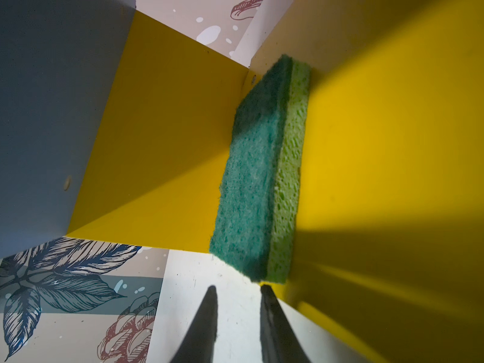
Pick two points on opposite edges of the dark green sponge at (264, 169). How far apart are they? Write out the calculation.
Physical size ≈ 11.3 cm
Edge pixels: (246, 276), (285, 55)
Size in pixels = √((285 − 246)² + (276 − 55)²) = 224 px
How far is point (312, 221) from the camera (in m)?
0.094
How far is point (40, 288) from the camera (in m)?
0.461
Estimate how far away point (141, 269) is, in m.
0.549
